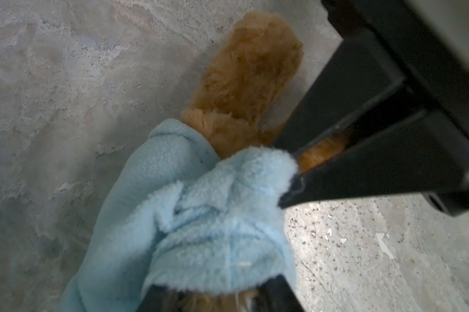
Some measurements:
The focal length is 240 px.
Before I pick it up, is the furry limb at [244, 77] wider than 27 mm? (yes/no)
Yes.

